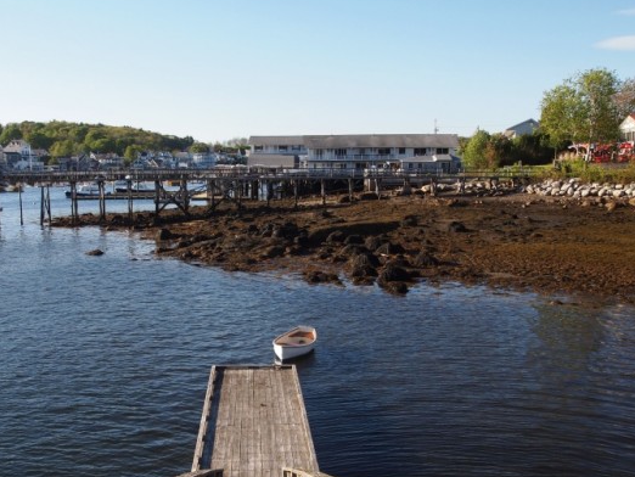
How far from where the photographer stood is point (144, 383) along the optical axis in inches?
914

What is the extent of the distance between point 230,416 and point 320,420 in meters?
3.74

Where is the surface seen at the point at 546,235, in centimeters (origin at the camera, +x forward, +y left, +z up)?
(5249, -1626, 15)

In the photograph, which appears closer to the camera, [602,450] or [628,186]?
[602,450]

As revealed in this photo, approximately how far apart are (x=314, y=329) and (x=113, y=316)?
10370 mm

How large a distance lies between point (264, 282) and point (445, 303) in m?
11.5

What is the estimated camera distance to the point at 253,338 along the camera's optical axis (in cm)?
2932

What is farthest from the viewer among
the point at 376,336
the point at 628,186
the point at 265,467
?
the point at 628,186

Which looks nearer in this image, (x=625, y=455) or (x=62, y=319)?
(x=625, y=455)

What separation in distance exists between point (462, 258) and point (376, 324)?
54.3 feet

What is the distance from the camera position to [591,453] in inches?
712

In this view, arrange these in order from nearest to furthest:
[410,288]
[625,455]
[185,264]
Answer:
[625,455], [410,288], [185,264]

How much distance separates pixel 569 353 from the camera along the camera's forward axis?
26.6 meters

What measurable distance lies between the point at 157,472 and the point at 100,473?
4.51ft

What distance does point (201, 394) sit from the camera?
875 inches

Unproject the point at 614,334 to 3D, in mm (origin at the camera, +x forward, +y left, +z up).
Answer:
(28939, -11643, -3790)

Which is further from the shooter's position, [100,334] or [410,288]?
[410,288]

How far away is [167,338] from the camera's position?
2931 centimetres

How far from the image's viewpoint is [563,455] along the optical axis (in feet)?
58.8

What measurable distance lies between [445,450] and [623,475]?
4014 mm

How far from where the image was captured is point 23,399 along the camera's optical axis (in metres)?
21.6

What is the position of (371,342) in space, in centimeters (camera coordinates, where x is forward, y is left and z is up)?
(2838, -213, -414)

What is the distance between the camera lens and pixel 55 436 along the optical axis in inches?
736
